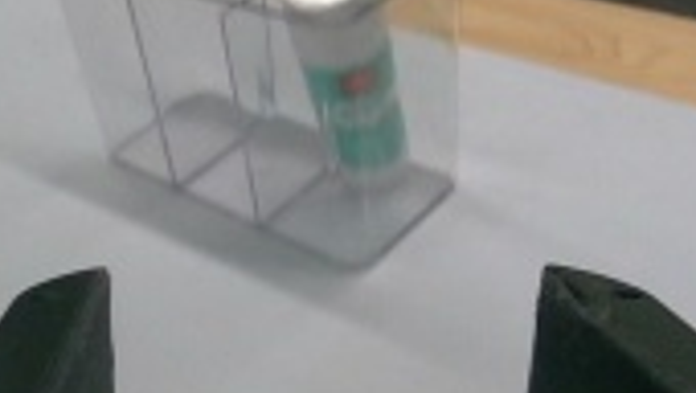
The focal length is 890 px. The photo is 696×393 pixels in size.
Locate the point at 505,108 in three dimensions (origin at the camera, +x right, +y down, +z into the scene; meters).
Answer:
(0.059, -0.033, 0.354)

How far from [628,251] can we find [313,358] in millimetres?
104

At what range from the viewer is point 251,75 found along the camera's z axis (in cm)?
26.6

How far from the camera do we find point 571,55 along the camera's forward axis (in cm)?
42.5

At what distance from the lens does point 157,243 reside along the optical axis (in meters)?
0.304

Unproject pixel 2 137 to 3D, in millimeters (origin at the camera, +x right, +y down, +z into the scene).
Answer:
(-147, -25, 368)

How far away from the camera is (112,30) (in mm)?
297

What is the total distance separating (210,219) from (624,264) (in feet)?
0.447

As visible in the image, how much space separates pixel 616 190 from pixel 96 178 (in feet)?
0.617

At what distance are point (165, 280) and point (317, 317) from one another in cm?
5.5

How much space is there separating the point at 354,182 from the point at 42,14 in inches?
10.54

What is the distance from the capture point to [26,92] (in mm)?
398

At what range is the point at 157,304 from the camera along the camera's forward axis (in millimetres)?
279

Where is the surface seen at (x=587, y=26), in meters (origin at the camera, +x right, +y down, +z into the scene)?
(0.110, -0.078, 0.443)

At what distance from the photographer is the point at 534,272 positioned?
0.921 feet

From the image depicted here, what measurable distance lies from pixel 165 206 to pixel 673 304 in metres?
0.171

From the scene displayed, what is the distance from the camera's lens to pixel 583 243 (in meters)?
0.290

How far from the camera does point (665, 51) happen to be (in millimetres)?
419
